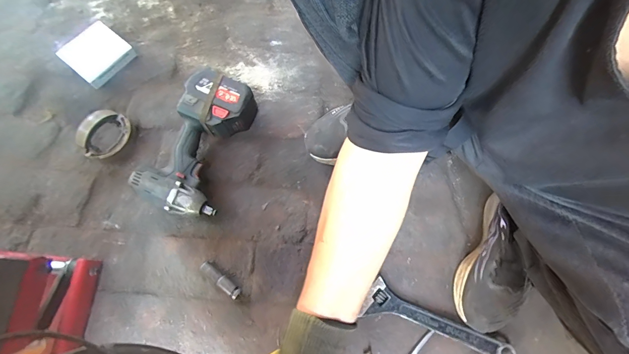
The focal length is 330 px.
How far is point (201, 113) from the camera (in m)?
0.56
